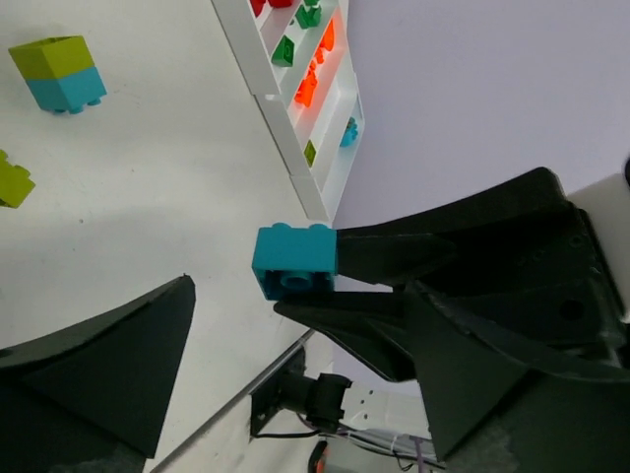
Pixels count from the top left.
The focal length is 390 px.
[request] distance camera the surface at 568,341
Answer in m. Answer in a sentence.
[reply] In this image, the depth of the surface at 568,341 is roughly 0.128 meters.
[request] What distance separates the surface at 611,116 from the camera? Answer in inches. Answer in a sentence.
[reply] Relative to the camera, the surface at 611,116 sits at a depth of 26.5 inches.
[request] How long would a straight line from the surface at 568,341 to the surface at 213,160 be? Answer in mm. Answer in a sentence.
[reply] The direct distance between the surface at 568,341 and the surface at 213,160 works out to 390 millimeters.
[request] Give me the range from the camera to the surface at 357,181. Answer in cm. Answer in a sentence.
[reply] The surface at 357,181 is at a depth of 86.6 centimeters.
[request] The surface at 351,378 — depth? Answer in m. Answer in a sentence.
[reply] Measured from the camera, the surface at 351,378 is 0.961 meters away.
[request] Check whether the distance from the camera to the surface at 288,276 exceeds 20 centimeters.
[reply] No.
